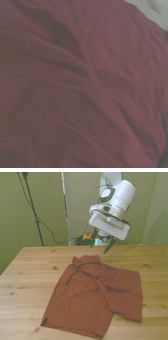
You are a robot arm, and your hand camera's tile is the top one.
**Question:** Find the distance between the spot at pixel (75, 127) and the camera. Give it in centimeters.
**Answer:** 26.4 cm or so.

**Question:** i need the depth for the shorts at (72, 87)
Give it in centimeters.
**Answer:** 28.5 cm.

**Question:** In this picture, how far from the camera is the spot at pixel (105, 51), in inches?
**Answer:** Estimated at 13.7 in.

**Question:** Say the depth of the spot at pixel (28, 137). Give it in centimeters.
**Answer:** Around 23.2 cm.

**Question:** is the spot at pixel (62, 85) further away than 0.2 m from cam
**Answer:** yes

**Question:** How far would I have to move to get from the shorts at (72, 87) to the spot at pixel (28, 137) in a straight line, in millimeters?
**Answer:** The distance is about 88 mm.

